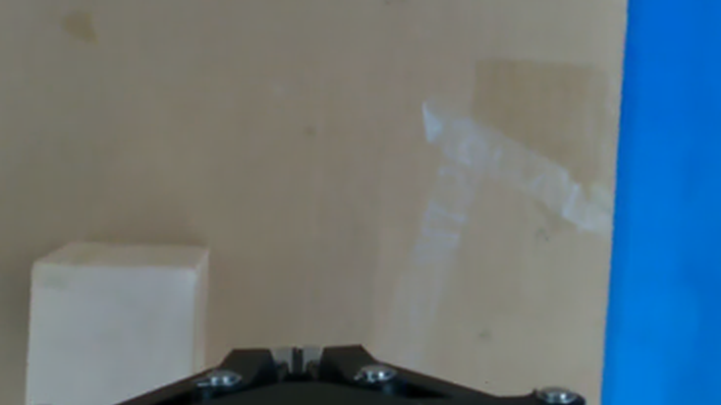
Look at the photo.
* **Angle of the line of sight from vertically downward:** 6 deg
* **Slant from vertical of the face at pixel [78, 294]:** 88 deg
